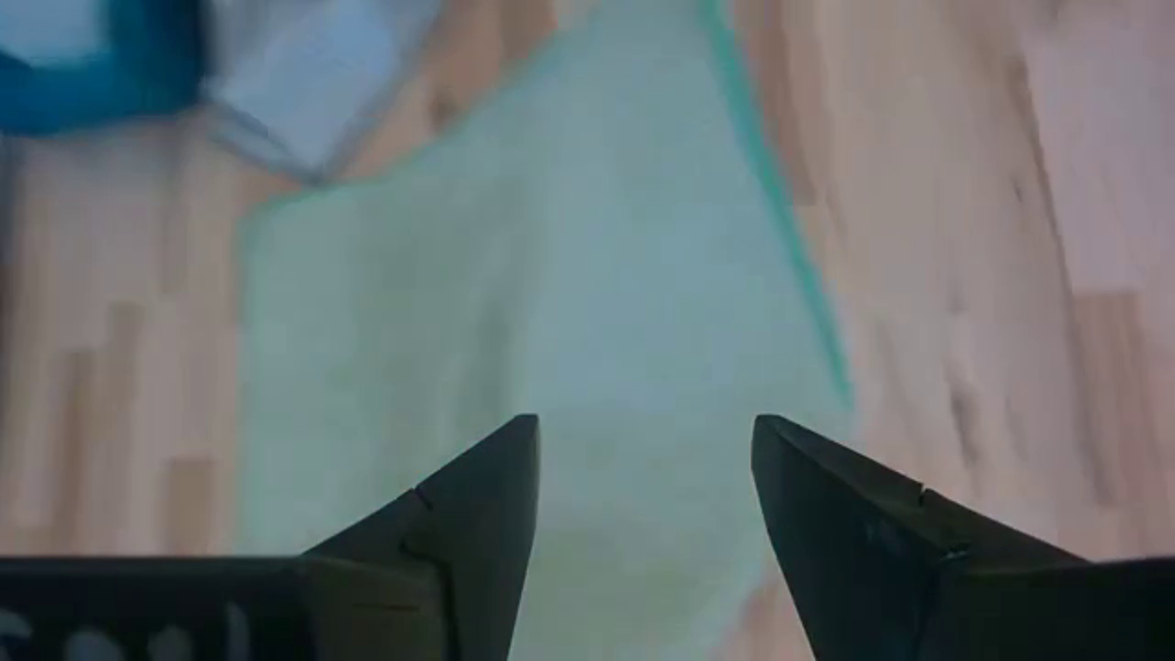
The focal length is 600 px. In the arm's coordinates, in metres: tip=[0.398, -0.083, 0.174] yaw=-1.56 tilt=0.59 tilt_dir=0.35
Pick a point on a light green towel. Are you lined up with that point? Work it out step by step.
Light green towel: at (560, 276)
Going straight down, the gripper lands at: (696, 447)
Gap right in the picture ~ -0.068 m
Gap up in the picture ~ 0.089 m
Picture right, in the arm's axes = (cos(yaw), sin(yaw)) = (cos(-1.56), sin(-1.56)) = (0.011, -1.000)
Picture up, in the arm's axes = (-sin(yaw), cos(yaw)) = (1.000, 0.011)
Move = gap right * picture right + gap up * picture up = -0.068 * (0.011, -1.000) + 0.089 * (1.000, 0.011) = (0.088, 0.069) m
Target = tip + move = (0.398, -0.083) + (0.088, 0.069) = (0.486, -0.014) m
Distance to move = sqrt(0.088**2 + 0.069**2) = 0.112 m
Lined up (within 0.02 m)? 0.112 >= 0.02, so no
